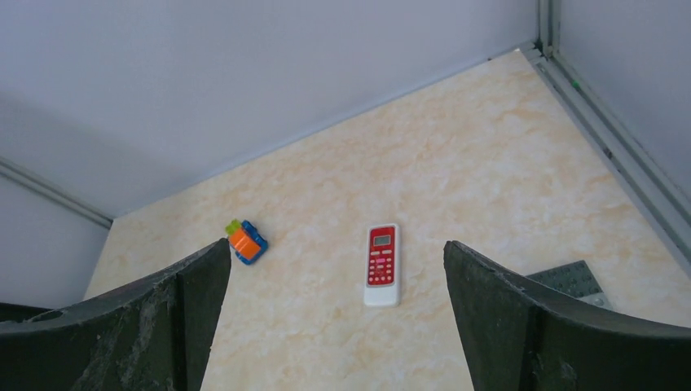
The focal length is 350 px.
Query: Figure out the distance from the fingertips to the remote control. (Unit: inches)
Result: about 15.6 inches
